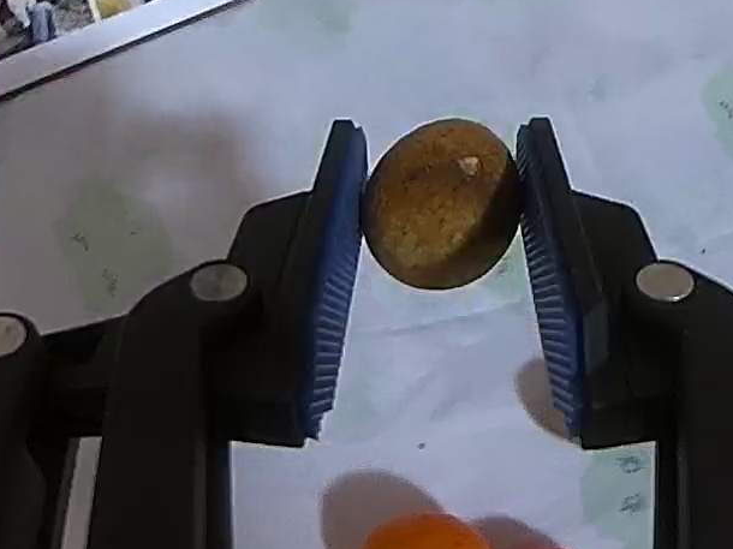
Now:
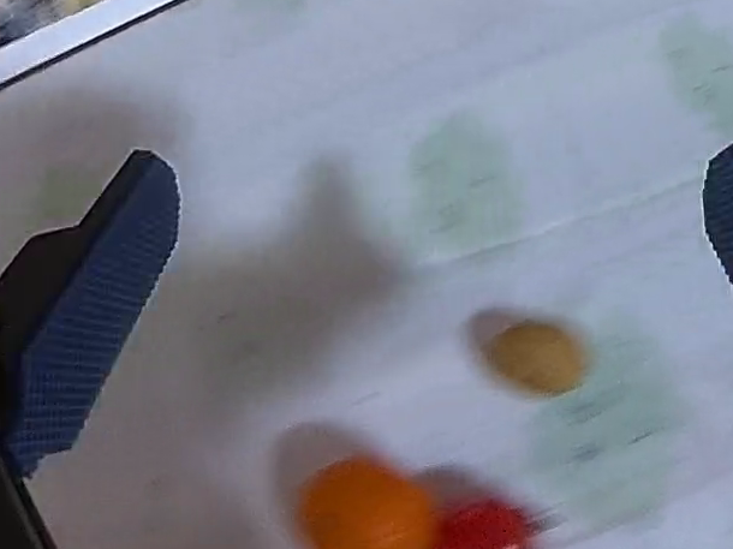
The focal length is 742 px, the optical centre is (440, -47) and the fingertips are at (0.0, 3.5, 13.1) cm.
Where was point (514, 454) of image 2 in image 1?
[566, 505]
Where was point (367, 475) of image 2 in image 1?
[435, 524]
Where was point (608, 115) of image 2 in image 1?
[657, 162]
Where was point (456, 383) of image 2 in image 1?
[510, 432]
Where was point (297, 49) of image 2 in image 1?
[340, 72]
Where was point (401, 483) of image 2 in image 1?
[467, 533]
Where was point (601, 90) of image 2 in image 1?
[650, 136]
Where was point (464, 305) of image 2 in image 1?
[521, 351]
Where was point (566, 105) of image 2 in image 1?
[617, 149]
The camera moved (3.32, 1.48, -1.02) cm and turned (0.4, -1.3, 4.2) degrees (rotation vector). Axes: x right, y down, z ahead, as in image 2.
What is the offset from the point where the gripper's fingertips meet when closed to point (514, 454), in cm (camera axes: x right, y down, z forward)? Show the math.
In image 1: (566, 505)
Lens distortion: too large to triangulate
Depth by eye ≈ 18.9 cm
Right of the camera ≈ 2.3 cm
Down from the camera ≈ 15.4 cm
From the fingertips = (right, down, depth) − fingertips = (2.3, 15.4, 18.9) − (0.0, 3.5, 13.1) = (2.3, 11.9, 5.8) cm
Is that point where the fingertips would close? no
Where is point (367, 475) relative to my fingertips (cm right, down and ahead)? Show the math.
In image 1: (435, 524)
Lens distortion: too large to triangulate
Depth by eye ≈ 16.2 cm
Right of the camera ≈ -2.0 cm
Down from the camera ≈ 14.0 cm
From the fingertips = (right, down, depth) − fingertips = (-2.0, 14.0, 16.2) − (0.0, 3.5, 13.1) = (-2.0, 10.5, 3.1) cm
Is that point where the fingertips would close? no
